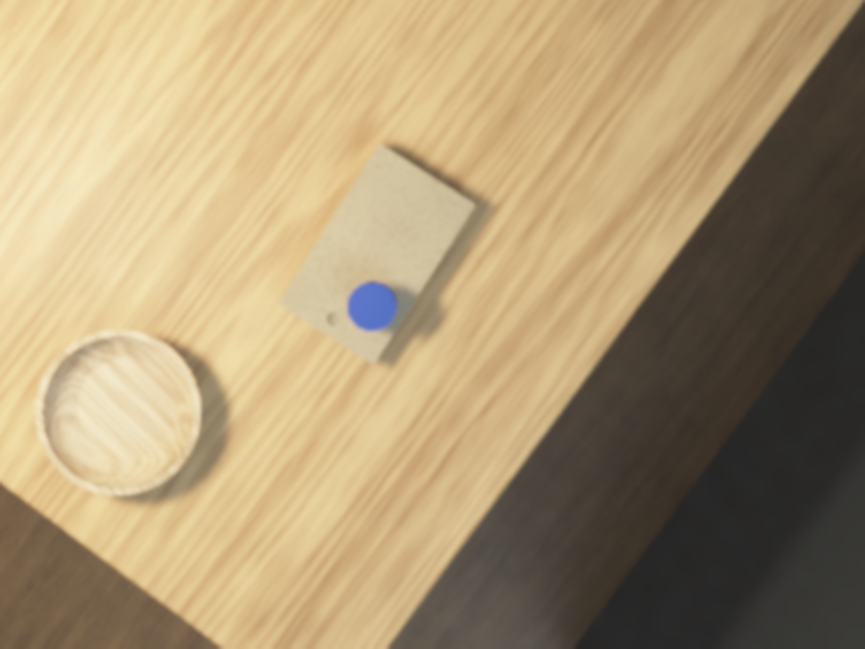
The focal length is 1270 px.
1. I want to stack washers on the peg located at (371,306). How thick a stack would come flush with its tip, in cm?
2.4 cm
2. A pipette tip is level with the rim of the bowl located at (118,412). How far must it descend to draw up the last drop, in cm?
2.7 cm
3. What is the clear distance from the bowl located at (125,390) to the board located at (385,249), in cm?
8.1 cm
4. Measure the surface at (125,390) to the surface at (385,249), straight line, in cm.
22.7 cm
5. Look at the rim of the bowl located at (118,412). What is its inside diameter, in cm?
11.4 cm
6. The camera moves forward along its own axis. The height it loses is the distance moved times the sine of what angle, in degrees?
86°
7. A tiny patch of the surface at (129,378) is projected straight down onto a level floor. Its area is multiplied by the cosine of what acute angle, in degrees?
0°
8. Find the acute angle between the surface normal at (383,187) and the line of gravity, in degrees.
0°
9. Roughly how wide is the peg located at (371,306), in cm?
3.6 cm
